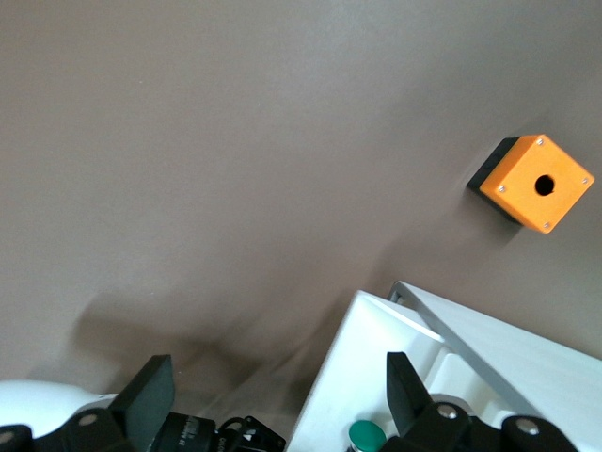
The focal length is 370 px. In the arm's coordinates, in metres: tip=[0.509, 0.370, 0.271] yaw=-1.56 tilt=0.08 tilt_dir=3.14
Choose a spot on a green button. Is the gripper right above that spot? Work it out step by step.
Green button: pixel (367, 435)
Where the gripper would land: (291, 233)
Error right in the picture ≈ 0.078 m
Error up in the picture ≈ -0.196 m
Picture right, in the arm's axes = (cos(yaw), sin(yaw)) = (cos(-1.56), sin(-1.56)) = (0.011, -1.000)
Picture up, in the arm's axes = (-sin(yaw), cos(yaw)) = (1.000, 0.011)
Move = error right × picture right + error up × picture up = 0.078 × (0.011, -1.000) + (-0.196) × (1.000, 0.011) = (-0.195, -0.080) m
Goal = tip + move = (0.509, 0.370) + (-0.195, -0.080) = (0.314, 0.290) m
Length of the move = √((-0.195)² + (-0.080)²) = 0.211 m
Lined up (within 0.02 m)? 0.211 ≥ 0.02, so no
